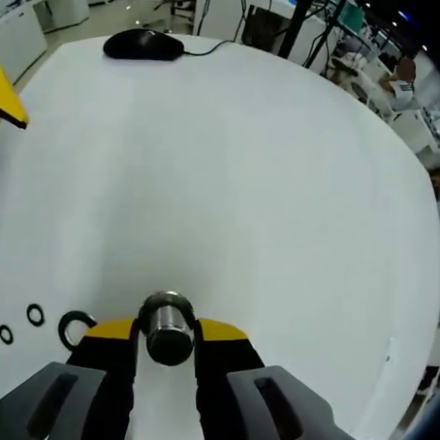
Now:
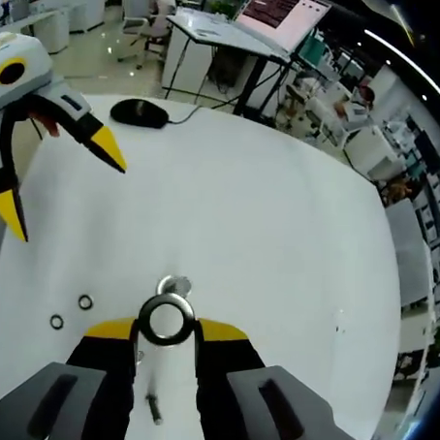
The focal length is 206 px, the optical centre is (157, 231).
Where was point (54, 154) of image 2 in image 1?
[28, 106]
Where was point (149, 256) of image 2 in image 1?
[136, 247]
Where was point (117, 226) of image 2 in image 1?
[89, 194]
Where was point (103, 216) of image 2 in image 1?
[69, 179]
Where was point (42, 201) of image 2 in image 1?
[1, 165]
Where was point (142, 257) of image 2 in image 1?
[124, 248]
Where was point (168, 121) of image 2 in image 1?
[183, 52]
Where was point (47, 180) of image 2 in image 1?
[12, 138]
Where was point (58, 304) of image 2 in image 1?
[6, 311]
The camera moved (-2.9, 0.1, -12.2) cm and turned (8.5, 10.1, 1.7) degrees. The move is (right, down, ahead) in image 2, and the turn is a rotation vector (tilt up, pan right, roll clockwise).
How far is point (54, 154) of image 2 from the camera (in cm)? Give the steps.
Same point in image 1: (28, 106)
Lens distortion: too large to triangulate
Depth by eye ≈ 29.9 cm
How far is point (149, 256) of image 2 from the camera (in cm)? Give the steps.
Same point in image 1: (136, 247)
Lens distortion: small
Corrected for the turn = (136, 247) rotated by (-8.5, -10.1, -1.7) degrees = (98, 281)
Shift in x = 98 - 149 = -51 px
Pixels from centre = 98 - 157 = -59 px
Depth = (focal length × move right - pixels from centre × move ahead) / shift = (206 × (-2.9) - (-59) × (-12.2)) / (-51) = (-597.4 - 719.8) / (-51) = -1317.2 / (-51) = 25.8 cm
